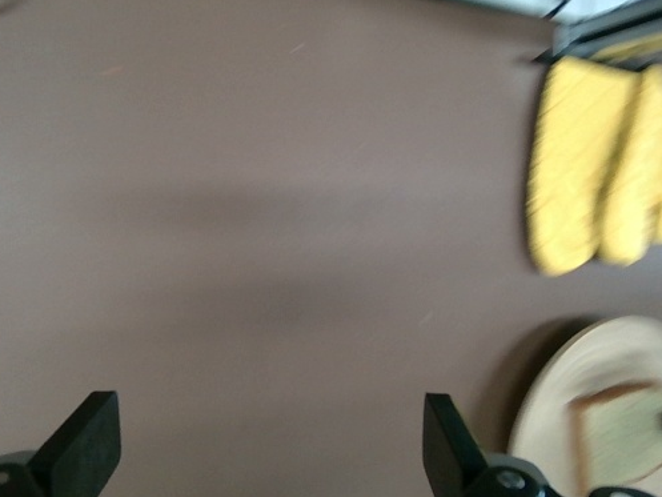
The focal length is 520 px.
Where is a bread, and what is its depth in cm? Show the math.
Pixel: (624, 441)
Opposite edges: (620, 385), (632, 481)
Apparent span = sqrt((632 - 620)^2 + (481 - 385)^2) = 97 px
True span: about 11.5 cm
Distance = focal length * true span / apparent span = 520 * 11.5 / 97 = 61.6 cm
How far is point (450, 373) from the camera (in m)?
0.525
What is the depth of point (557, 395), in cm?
55.8
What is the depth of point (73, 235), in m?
0.384
